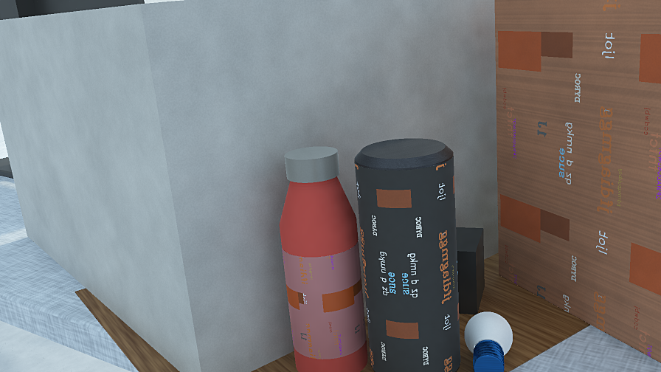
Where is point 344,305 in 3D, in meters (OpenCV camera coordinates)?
(0.008, 0.068, 0.367)

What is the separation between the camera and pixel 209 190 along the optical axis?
1.168ft

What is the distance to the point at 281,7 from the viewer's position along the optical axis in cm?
36.4

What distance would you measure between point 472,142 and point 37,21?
0.329m

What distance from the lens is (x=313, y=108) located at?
1.280 ft

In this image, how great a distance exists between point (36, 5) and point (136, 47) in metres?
0.698

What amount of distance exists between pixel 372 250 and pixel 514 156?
156mm

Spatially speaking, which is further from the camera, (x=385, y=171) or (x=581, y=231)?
(x=581, y=231)

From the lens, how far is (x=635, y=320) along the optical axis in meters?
0.376

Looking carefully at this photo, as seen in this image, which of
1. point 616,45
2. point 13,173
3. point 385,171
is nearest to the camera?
point 385,171

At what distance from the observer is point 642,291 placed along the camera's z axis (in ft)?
1.204

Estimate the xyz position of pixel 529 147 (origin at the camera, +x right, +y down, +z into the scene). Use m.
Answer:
(0.133, -0.026, 0.432)

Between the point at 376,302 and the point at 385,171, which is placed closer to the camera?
the point at 385,171

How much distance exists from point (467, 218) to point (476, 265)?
75mm

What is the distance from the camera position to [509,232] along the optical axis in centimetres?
47.0

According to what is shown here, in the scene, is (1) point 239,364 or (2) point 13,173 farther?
(2) point 13,173

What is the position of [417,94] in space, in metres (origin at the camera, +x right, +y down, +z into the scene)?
(0.060, -0.063, 0.444)

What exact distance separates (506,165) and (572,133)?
70mm

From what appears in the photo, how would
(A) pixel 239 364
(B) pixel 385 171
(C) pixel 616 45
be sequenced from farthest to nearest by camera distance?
(A) pixel 239 364
(C) pixel 616 45
(B) pixel 385 171

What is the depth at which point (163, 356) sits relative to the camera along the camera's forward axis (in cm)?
42.1

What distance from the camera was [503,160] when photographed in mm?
460

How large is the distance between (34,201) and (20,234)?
10.3cm

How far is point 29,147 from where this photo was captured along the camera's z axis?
1.890 feet
